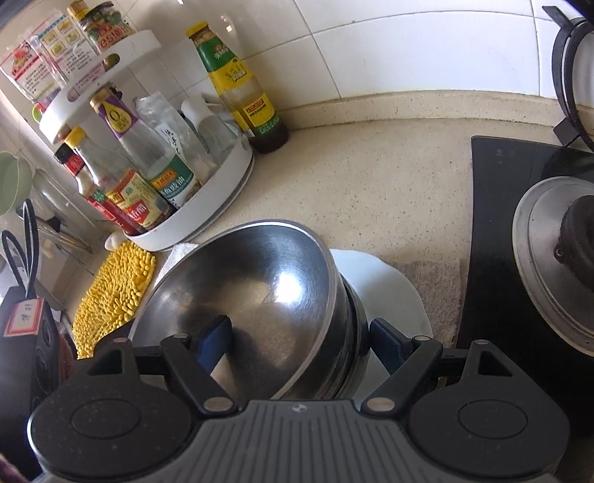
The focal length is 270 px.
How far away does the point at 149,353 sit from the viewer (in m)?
0.081

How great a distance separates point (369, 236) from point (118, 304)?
41.7 centimetres

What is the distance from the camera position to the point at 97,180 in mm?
319

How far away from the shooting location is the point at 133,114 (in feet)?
0.968

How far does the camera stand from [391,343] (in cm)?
10.3

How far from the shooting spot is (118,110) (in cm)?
27.1

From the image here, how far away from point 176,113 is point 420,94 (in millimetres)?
367

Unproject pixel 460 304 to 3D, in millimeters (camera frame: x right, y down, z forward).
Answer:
(134, 40, 201)

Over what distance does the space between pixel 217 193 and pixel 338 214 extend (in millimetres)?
196

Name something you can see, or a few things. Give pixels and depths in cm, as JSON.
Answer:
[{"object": "speckled beige tabletop", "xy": [371, 185], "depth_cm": 32.6}, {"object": "white scalloped plate", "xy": [386, 293], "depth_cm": 20.4}]

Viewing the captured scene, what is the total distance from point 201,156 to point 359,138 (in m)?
0.253

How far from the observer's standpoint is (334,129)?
442 millimetres

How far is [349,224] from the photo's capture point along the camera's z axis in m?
0.305

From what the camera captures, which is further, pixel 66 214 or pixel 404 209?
pixel 66 214

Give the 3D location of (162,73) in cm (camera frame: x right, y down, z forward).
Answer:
(-30.9, -41.3, 46.5)

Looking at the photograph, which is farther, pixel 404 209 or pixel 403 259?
pixel 404 209

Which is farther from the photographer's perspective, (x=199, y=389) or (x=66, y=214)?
(x=66, y=214)

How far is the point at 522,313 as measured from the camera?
0.164 metres
